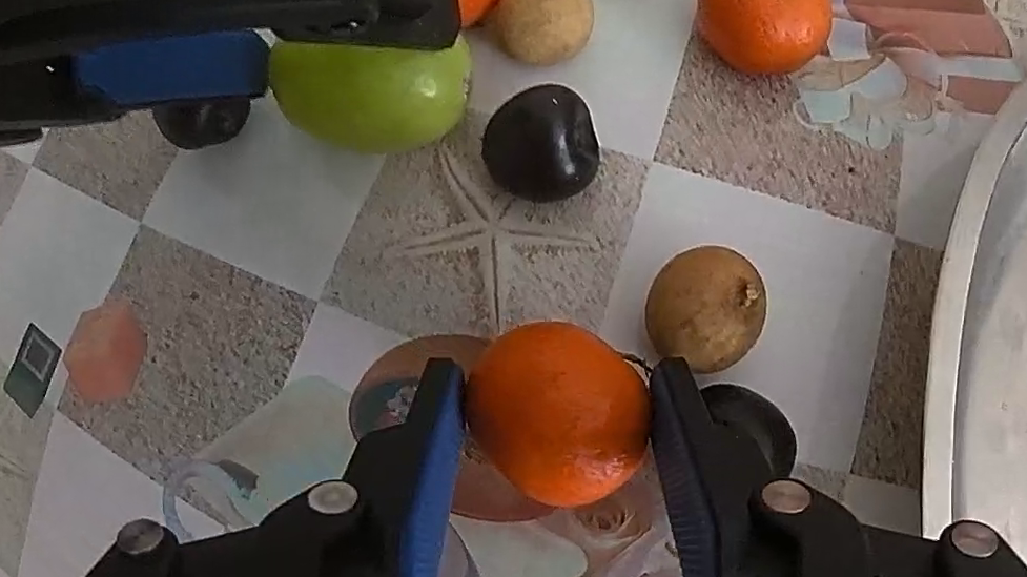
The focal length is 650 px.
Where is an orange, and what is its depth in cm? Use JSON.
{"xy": [555, 407], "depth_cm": 10.7}
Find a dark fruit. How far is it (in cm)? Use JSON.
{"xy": [538, 141], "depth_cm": 14.6}
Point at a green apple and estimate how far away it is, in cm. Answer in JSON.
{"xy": [356, 99], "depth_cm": 13.8}
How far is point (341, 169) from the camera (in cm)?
16.5
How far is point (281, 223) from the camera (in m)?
0.16
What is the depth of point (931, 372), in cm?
10.5
